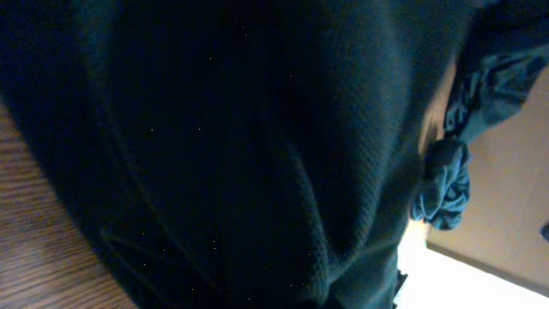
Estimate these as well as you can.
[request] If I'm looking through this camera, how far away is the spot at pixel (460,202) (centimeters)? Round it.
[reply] about 48 cm
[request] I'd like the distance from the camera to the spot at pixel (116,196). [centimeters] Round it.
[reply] about 8 cm
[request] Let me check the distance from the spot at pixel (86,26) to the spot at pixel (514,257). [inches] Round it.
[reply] about 37 in
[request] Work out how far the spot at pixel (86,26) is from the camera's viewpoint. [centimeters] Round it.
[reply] about 7 cm
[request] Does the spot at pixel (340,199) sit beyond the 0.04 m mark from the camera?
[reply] yes
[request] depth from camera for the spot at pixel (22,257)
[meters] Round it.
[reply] about 0.07 m
